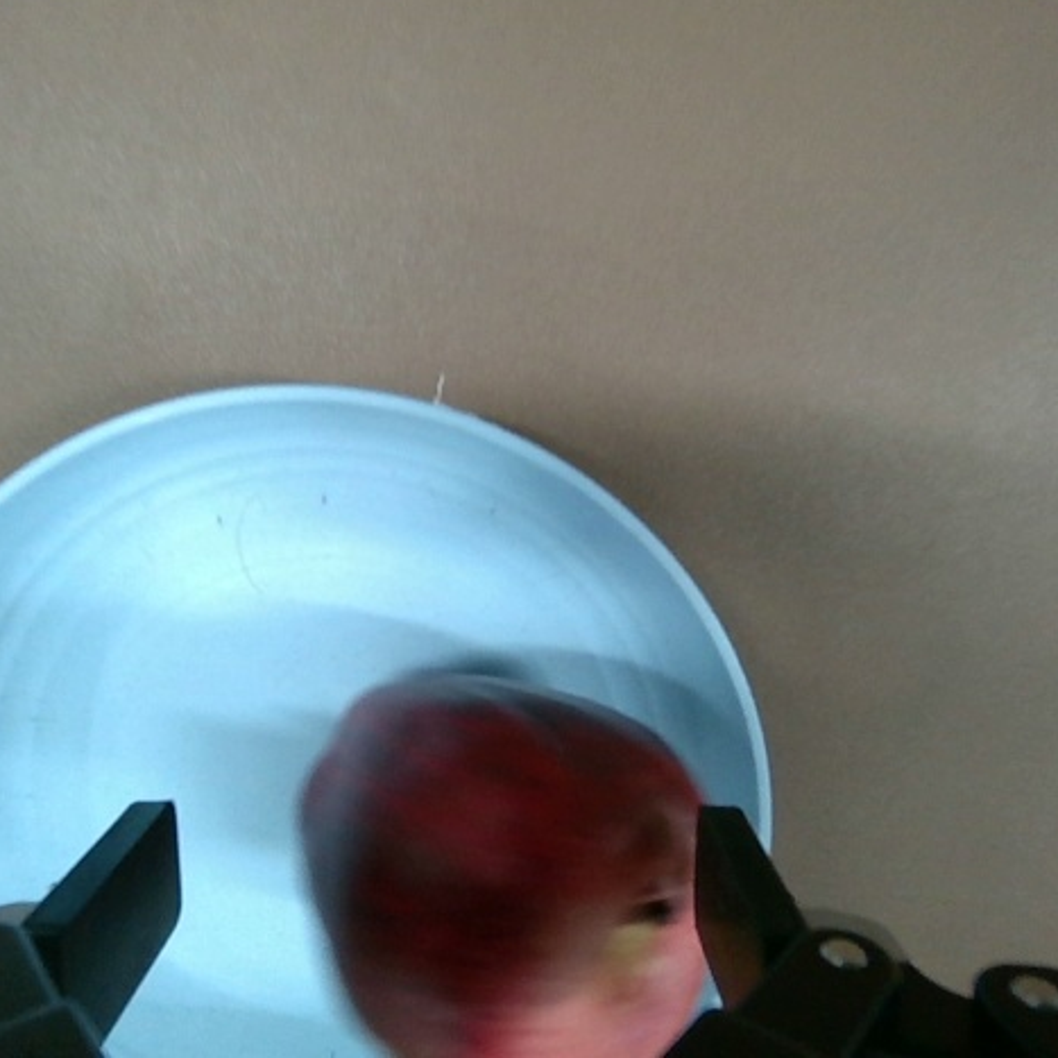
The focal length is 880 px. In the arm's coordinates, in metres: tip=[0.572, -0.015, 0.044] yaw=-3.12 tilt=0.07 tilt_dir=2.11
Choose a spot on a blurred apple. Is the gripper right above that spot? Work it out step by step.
Blurred apple: at (506, 866)
Going straight down, the gripper lands at: (436, 855)
Error right in the image ≈ 0.012 m
Error up in the image ≈ 0.007 m
Image right, in the arm's axes = (cos(yaw), sin(yaw)) = (cos(-3.12), sin(-3.12)) = (-1.000, -0.022)
Image up, in the arm's axes = (-sin(yaw), cos(yaw)) = (0.022, -1.000)
Move = error right × image right + error up × image up = 0.012 × (-1.000, -0.022) + 0.007 × (0.022, -1.000) = (-0.012, -0.007) m
Goal = tip + move = (0.572, -0.015) + (-0.012, -0.007) = (0.560, -0.022) m
Length of the move = √((-0.012)² + (-0.007)²) = 0.014 m
Lined up (within 0.02 m)? 0.014 < 0.02, so yes
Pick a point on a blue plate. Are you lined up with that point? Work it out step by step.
Blue plate: at (98, 628)
Going straight down, the gripper lands at: (436, 855)
Error right in the image ≈ -0.074 m
Error up in the image ≈ 0.036 m
Image right, in the arm's axes = (cos(yaw), sin(yaw)) = (cos(-3.12), sin(-3.12)) = (-1.000, -0.022)
Image up, in the arm's axes = (-sin(yaw), cos(yaw)) = (0.022, -1.000)
Move = error right × image right + error up × image up = -0.074 × (-1.000, -0.022) + 0.036 × (0.022, -1.000) = (0.075, -0.034) m
Goal = tip + move = (0.572, -0.015) + (0.075, -0.034) = (0.647, -0.049) m
Length of the move = √(0.075² + (-0.034)²) = 0.082 m
Lined up (within 0.02 m)? 0.082 ≥ 0.02, so no
